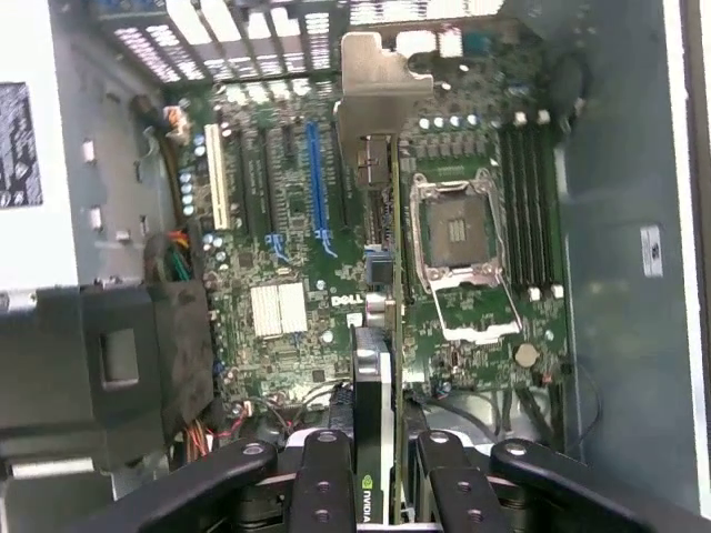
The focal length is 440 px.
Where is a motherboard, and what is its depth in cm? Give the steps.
Pixel: (297, 244)
Endpoints: (199, 246), (556, 202)
Size in the image = √((556 − 199)² + (246 − 202)²) = 360 px
True size ≈ 30.9 cm
Distance = focal length × true size / size in the image = 440 × 30.9 / 360 = 37.8 cm
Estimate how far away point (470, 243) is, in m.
0.376
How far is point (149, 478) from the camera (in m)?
0.287
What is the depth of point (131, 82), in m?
0.312
